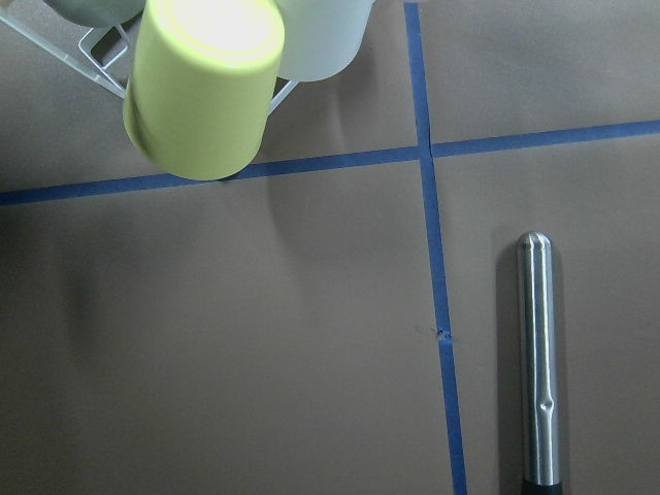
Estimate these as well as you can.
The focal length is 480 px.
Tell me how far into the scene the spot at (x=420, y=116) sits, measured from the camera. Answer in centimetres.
Approximately 34.5 cm.

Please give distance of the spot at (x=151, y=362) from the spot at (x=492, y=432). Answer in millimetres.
Approximately 255 mm.

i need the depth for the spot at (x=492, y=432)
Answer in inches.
Approximately 13.8 in.

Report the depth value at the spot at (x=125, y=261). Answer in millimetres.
Approximately 351 mm.

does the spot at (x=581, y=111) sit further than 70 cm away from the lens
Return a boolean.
False

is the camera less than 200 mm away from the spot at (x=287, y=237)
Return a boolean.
False

